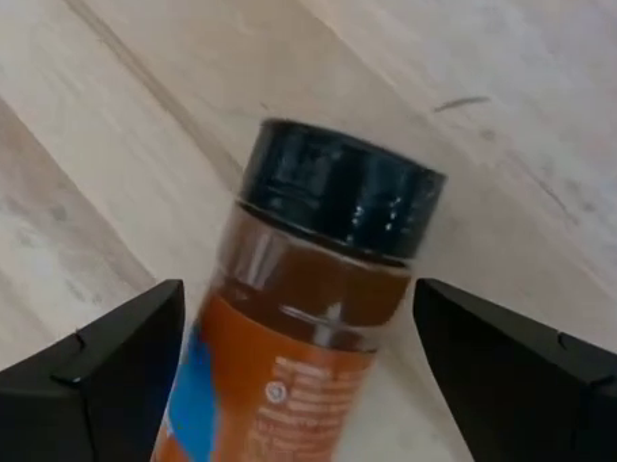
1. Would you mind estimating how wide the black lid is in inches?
0.8 in
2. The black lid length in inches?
1.5 in
